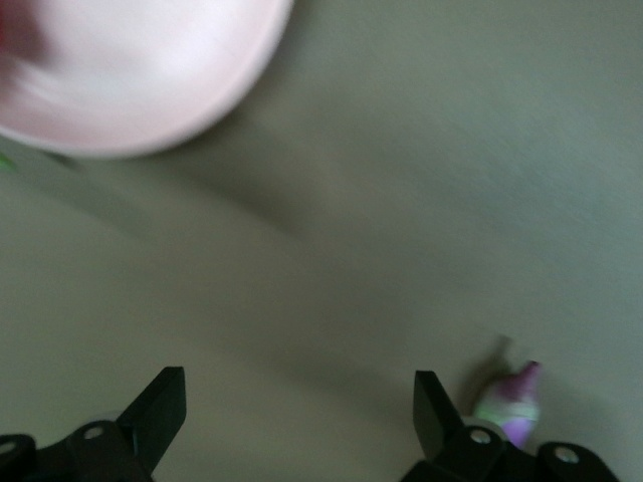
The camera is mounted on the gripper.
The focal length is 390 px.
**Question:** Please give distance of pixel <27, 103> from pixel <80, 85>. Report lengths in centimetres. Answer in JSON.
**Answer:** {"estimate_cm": 2.7}

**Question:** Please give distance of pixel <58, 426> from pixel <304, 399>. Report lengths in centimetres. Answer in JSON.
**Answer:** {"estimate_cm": 20.2}

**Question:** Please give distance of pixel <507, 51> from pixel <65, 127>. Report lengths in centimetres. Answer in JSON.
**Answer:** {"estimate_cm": 22.2}

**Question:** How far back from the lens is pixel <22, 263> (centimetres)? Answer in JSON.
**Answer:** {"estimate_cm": 24.4}

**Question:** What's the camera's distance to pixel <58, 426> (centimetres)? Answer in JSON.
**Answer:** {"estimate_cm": 31.3}

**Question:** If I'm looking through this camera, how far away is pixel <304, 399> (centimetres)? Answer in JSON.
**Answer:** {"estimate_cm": 30.3}

